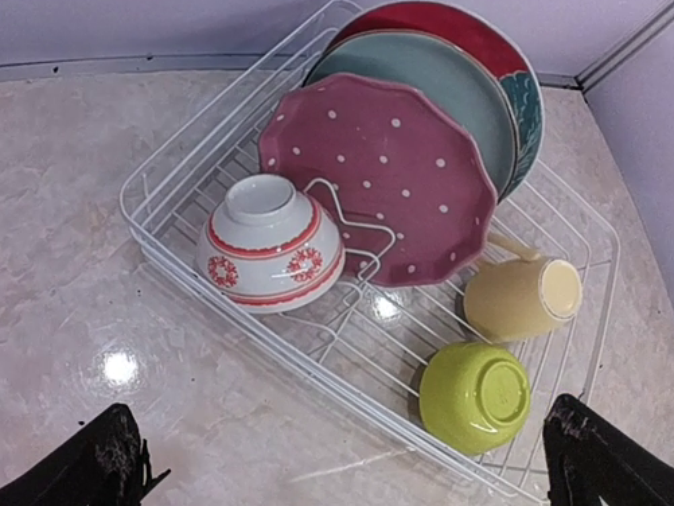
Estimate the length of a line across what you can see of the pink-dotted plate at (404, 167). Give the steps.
True size ≈ 18.4 cm
Edge pixels: (304, 89), (473, 258)
Apparent size = √((473 - 304)² + (258 - 89)²) = 239 px
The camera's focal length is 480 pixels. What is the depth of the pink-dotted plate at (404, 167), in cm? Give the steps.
Distance from the camera = focal length · true size / apparent size = 480 · 18.4 / 239 = 37.0 cm
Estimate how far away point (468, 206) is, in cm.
34.6
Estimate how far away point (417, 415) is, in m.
0.408
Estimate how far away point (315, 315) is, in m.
0.415
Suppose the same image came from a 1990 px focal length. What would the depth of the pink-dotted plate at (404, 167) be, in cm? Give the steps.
Distance from the camera = focal length · true size / apparent size = 1990 · 18.4 / 239 = 153.2 cm
